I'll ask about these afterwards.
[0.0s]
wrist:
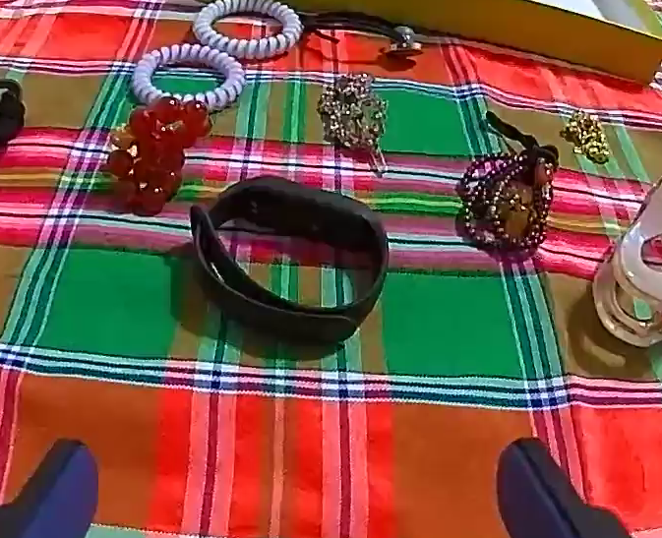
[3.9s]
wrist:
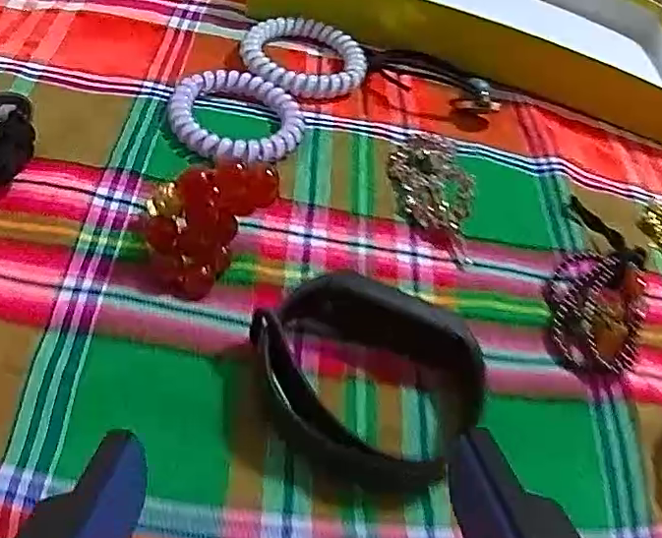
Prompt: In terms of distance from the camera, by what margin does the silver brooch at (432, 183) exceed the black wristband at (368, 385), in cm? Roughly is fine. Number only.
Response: 6

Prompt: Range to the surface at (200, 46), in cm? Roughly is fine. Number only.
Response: 25

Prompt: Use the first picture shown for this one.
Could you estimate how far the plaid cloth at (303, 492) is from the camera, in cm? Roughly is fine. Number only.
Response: 15

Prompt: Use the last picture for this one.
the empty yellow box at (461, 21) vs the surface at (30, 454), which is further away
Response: empty yellow box at (461, 21)

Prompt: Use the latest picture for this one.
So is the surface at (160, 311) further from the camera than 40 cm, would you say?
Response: No.

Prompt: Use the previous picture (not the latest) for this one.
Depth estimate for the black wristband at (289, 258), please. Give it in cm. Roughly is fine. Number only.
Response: 20

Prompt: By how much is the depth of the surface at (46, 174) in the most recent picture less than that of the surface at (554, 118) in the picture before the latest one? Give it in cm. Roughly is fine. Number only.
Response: 9

